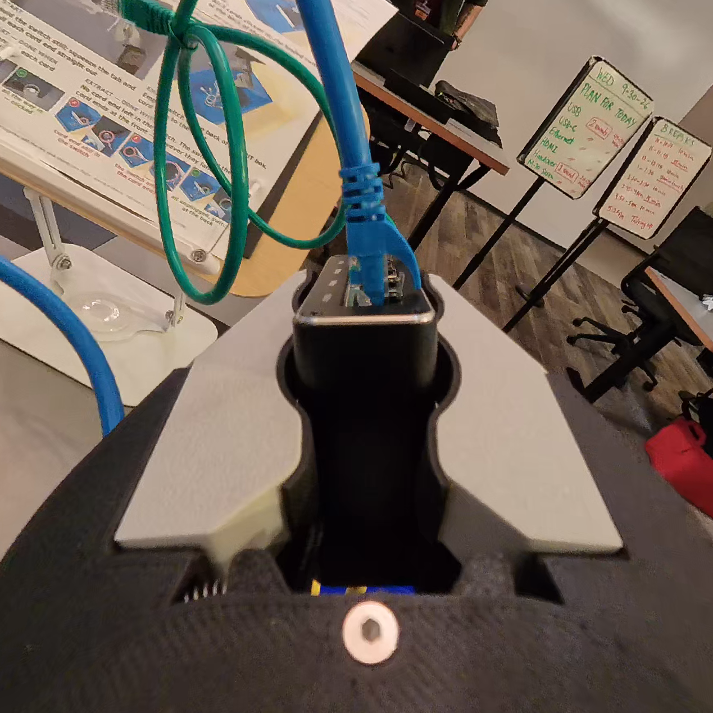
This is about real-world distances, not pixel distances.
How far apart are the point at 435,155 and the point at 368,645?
1.761m

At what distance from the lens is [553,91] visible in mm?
3786

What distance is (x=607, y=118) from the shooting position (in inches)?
48.23

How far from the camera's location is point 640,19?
3.390m

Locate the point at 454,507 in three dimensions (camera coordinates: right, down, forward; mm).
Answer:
(15, 23, 72)

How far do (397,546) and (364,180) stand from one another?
78mm

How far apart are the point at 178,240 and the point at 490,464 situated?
368 millimetres

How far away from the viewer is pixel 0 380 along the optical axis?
420 mm

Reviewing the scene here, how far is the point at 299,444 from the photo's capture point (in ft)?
0.256

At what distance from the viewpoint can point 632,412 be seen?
271.7 cm

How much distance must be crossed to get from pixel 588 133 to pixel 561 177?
13.6cm

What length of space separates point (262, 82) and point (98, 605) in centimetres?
46.4

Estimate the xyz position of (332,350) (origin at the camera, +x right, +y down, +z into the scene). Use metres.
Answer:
(-0.005, -0.002, 0.088)

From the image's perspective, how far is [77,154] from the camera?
37.7 centimetres

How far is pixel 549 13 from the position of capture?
3472 millimetres

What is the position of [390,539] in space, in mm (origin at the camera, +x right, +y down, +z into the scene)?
(7, 38, 99)

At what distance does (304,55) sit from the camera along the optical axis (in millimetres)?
427
